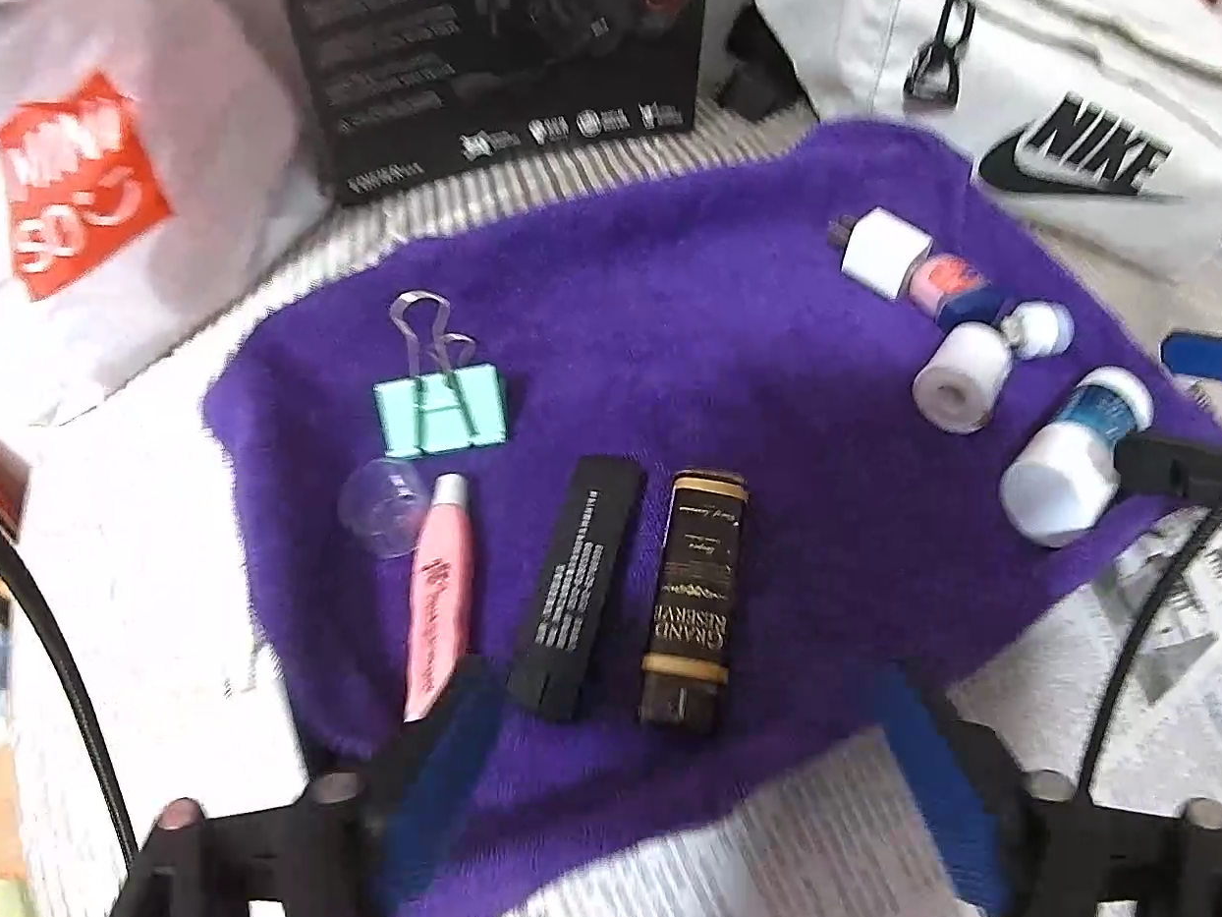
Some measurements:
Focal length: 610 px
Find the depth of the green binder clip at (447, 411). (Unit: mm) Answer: Approximately 185 millimetres.
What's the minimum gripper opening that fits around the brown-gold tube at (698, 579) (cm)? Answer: Approximately 2.2 centimetres.
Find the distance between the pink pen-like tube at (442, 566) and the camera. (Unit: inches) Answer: Approximately 6.4 inches.
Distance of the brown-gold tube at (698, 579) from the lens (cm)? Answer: Approximately 16.7 centimetres.
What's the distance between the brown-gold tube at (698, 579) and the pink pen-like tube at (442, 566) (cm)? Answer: Approximately 7.3 centimetres.
